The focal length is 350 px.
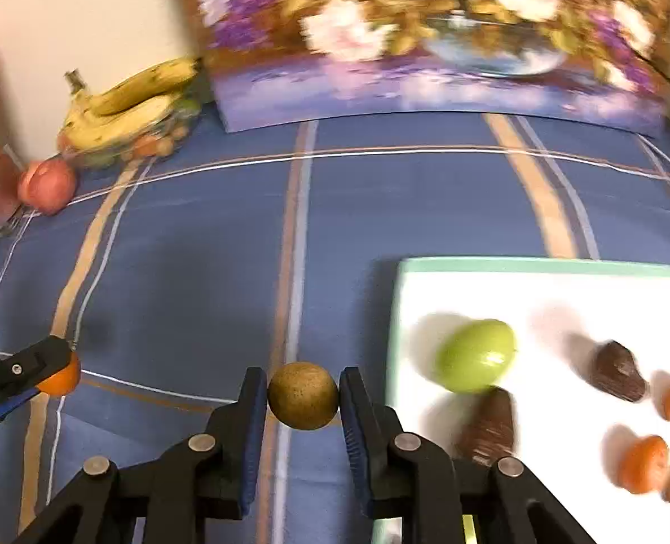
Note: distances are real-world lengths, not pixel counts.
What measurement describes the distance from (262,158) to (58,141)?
348 mm

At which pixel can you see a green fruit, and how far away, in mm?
(475, 355), 165 mm

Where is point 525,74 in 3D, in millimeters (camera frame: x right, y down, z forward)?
(212, -213, 288)

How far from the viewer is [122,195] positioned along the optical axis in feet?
1.102

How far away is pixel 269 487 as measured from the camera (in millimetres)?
170

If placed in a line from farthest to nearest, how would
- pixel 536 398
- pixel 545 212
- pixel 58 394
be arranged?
pixel 545 212 → pixel 536 398 → pixel 58 394

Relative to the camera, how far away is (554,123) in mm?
314

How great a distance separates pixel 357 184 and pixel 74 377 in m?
0.250

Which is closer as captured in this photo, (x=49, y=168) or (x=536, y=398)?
(x=536, y=398)

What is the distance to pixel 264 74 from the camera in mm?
316

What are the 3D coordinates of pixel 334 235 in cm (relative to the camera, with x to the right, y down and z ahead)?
(0.0, -2.7, 25.9)

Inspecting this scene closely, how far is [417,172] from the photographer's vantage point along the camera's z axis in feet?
0.933

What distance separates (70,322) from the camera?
0.819 ft

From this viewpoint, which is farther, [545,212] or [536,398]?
[545,212]

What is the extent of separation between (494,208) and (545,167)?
87 millimetres

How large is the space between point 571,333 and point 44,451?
0.418 m

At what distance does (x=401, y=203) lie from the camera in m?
0.268

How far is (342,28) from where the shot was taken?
279 mm
